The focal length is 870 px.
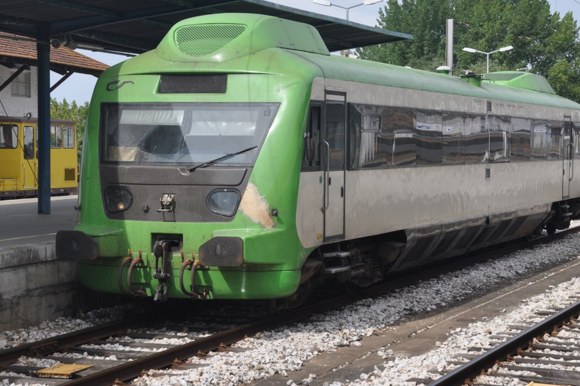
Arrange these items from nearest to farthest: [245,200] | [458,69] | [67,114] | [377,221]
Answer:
1. [245,200]
2. [377,221]
3. [67,114]
4. [458,69]

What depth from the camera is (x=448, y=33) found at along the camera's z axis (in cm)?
2882

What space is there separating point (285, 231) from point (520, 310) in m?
3.52

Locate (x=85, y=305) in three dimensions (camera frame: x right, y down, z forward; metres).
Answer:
(-2.40, 1.32, 10.24)

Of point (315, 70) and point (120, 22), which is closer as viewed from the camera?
point (315, 70)

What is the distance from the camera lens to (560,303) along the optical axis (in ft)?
36.0

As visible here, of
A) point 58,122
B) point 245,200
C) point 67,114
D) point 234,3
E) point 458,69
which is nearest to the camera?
point 245,200

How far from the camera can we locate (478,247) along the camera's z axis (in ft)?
48.9

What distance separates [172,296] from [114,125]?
79.2 inches

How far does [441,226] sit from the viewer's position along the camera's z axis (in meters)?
12.4

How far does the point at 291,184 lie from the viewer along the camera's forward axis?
8.73 meters

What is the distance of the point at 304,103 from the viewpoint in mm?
8902

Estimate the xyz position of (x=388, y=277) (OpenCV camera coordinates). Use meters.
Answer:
(1.48, 1.27, 13.06)

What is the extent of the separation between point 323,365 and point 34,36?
8.70 m

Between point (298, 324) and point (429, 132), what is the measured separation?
392cm

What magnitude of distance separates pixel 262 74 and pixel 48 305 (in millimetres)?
3500

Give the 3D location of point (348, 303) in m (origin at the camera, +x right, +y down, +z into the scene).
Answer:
(0.72, 1.36, 10.71)

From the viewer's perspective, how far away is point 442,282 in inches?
497

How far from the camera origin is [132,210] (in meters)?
9.16

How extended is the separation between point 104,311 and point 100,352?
209 centimetres

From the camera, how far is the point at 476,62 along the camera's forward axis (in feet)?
248

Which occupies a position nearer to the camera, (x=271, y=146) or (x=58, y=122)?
(x=271, y=146)

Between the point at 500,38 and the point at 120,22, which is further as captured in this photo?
the point at 500,38
